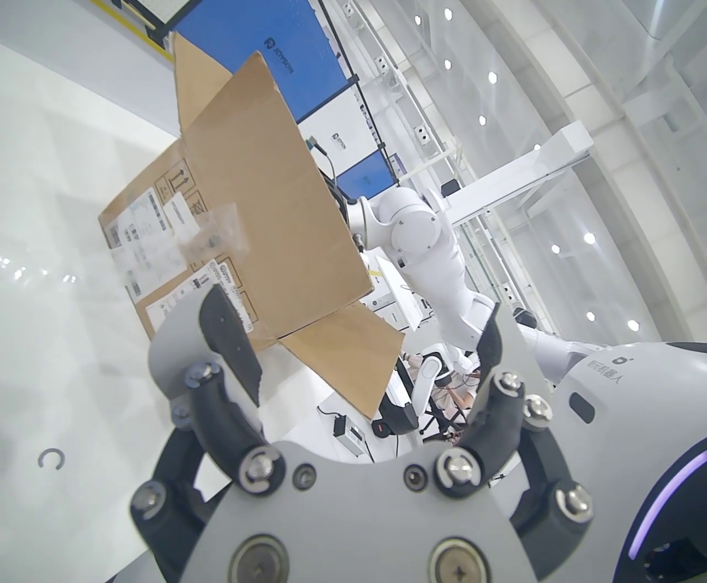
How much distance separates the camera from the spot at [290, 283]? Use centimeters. 24.5 cm.
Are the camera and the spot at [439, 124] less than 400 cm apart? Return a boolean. False
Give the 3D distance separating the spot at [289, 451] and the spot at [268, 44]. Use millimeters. 2960 mm.
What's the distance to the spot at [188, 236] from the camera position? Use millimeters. 268 mm.
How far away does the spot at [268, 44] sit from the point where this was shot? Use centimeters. 204.8 cm.
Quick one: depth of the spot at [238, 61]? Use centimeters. 207.4 cm.
